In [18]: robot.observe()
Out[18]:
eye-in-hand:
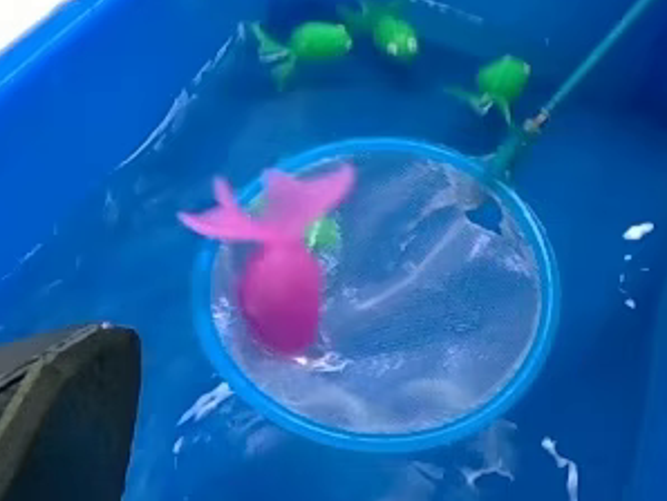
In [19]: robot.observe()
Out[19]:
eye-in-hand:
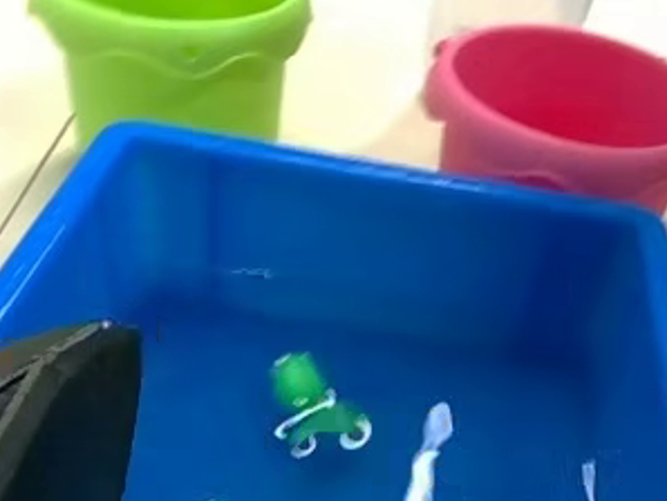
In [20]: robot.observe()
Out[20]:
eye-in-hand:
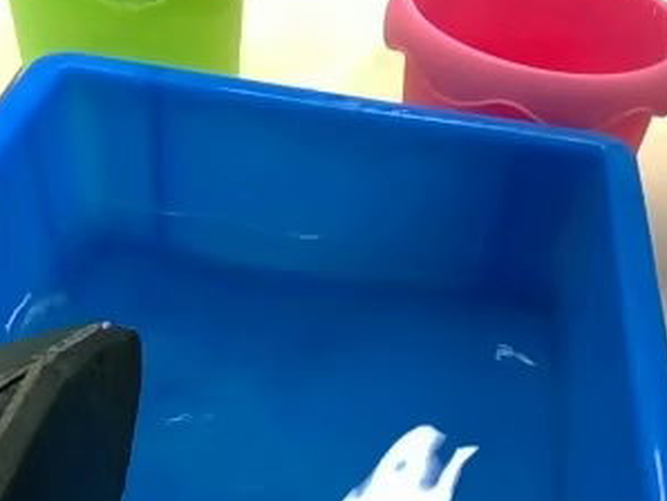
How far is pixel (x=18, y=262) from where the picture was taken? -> Approx. 259 millimetres.
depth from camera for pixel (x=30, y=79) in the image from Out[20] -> Approx. 262 millimetres.
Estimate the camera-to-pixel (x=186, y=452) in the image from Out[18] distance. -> Approx. 213 millimetres.
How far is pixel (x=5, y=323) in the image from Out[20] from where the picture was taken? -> Approx. 257 millimetres.
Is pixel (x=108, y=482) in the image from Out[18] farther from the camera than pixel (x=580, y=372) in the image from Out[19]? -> Nope.
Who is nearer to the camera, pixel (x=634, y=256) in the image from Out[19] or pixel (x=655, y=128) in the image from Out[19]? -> Pixel (x=634, y=256) in the image from Out[19].
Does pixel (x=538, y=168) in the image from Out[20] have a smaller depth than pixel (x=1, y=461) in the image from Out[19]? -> Nope.
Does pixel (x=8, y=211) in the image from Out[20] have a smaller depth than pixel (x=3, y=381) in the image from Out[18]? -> Nope.
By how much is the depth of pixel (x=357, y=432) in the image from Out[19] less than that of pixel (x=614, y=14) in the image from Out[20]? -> 75 millimetres.
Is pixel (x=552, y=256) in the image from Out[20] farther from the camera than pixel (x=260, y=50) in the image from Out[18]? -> Nope.
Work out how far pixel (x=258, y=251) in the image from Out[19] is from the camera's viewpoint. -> Approx. 298 millimetres.
